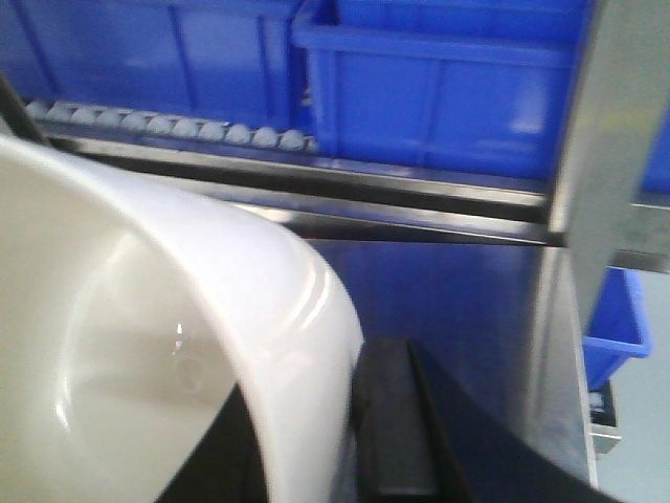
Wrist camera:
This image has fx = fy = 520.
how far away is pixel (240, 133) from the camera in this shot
62.8 centimetres
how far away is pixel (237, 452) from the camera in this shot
7.6 centimetres
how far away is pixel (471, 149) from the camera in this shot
53.0 centimetres
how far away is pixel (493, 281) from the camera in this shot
48.4 centimetres
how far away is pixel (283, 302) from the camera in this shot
9.5 centimetres
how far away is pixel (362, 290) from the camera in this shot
49.8 centimetres
